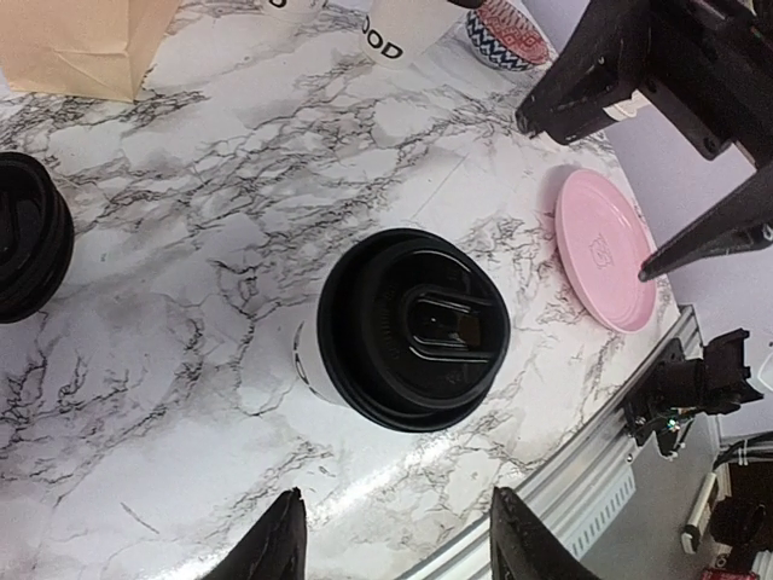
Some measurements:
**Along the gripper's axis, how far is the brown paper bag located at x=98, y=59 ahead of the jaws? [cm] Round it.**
Approximately 17 cm.

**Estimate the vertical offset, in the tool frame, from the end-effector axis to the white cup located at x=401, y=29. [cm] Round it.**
17 cm up.

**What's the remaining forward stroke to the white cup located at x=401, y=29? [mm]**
Approximately 312 mm.

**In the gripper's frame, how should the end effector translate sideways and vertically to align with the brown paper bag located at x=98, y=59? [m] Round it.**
0.19 m to the left, 0.15 m up.

